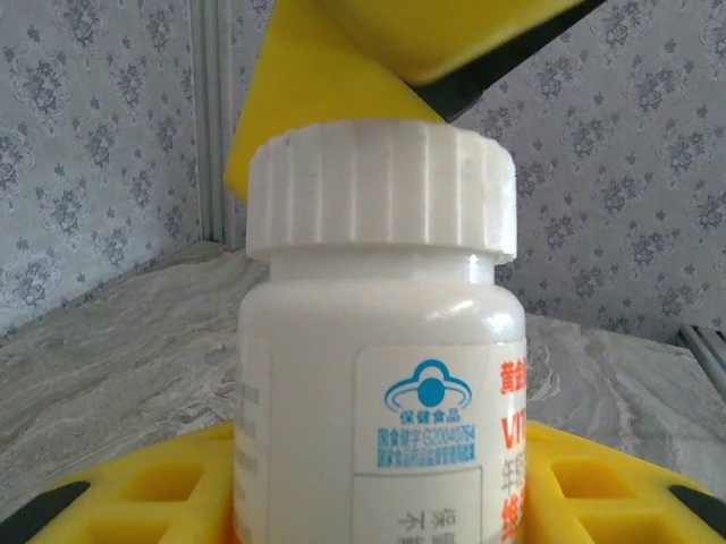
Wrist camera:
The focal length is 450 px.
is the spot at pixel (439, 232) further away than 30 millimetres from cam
yes
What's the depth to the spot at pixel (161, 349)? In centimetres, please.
45 centimetres
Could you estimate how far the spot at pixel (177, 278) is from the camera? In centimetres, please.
58 centimetres
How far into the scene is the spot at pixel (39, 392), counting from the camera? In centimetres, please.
38 centimetres
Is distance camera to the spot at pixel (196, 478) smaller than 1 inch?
no
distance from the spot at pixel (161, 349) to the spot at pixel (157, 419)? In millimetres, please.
99 millimetres
